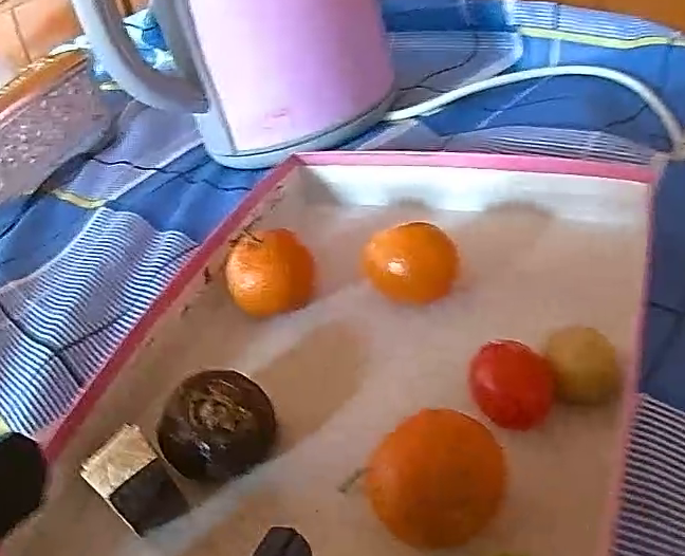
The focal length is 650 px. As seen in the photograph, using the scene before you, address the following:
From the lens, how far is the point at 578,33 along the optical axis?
44.9 centimetres

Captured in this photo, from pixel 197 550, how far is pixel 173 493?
20 millimetres

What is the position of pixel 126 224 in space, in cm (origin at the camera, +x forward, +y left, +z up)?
(40.5, 14.1, 3.6)

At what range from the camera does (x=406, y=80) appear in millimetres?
483

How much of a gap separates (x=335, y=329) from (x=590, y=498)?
12.8cm

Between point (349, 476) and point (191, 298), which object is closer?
point (349, 476)

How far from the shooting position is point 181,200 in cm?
42.3

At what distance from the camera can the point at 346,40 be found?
39.4 centimetres

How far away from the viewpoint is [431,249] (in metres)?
0.257

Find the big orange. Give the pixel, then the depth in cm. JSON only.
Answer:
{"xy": [436, 478], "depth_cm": 16.7}

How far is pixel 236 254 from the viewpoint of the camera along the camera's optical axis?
27.5 centimetres

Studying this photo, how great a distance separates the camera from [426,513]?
0.548ft

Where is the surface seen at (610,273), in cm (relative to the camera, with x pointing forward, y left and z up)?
(25.7, -11.2, 0.3)

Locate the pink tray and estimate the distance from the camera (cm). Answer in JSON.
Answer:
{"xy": [626, 425], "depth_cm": 16.5}

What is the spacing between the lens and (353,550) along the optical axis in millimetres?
187

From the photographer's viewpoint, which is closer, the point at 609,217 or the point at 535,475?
the point at 535,475

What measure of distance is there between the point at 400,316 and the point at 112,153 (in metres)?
0.392

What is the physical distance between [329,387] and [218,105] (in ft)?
0.755
